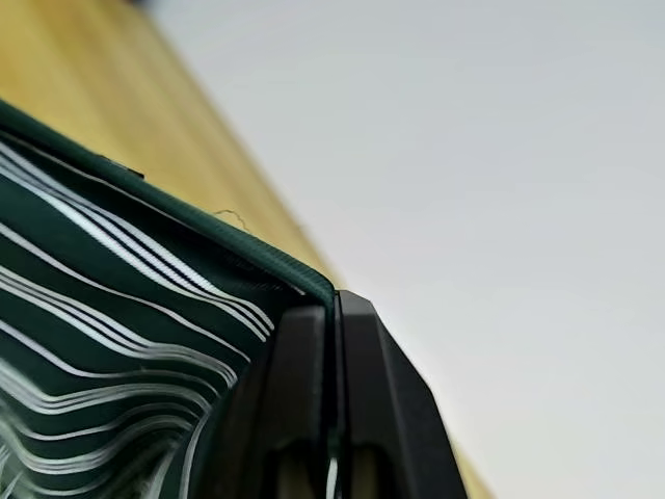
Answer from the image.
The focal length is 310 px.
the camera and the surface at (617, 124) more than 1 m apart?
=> no
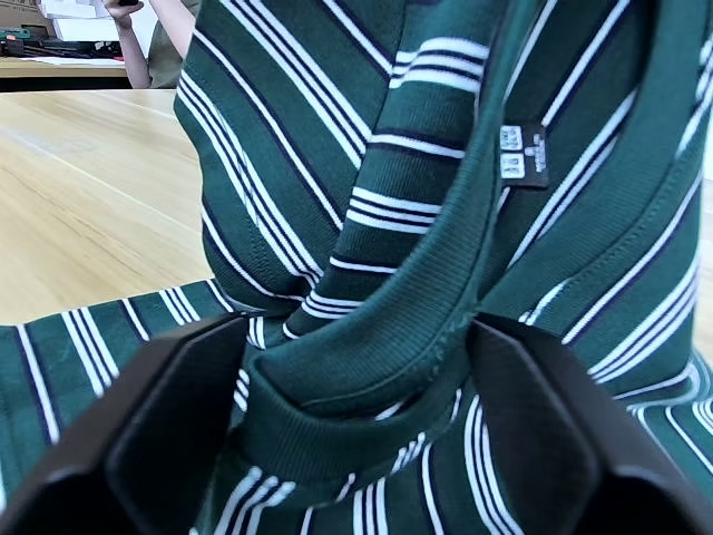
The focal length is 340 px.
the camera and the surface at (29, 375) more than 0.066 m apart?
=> yes
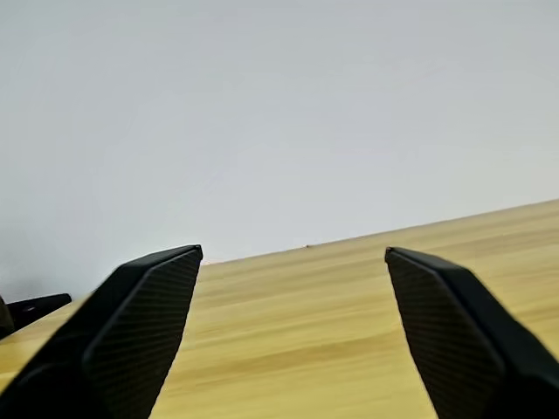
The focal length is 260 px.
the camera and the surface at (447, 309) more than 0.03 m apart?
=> yes
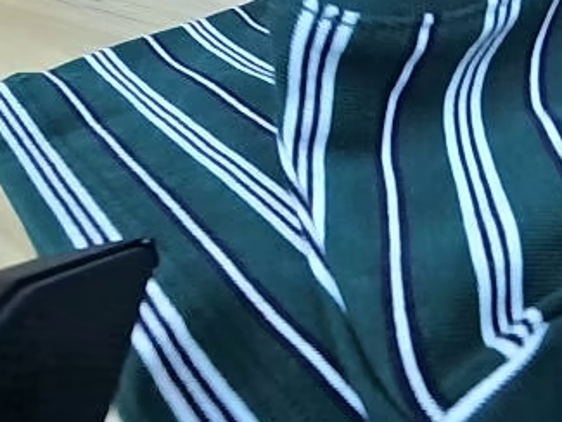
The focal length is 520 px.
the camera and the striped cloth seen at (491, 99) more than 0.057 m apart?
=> yes
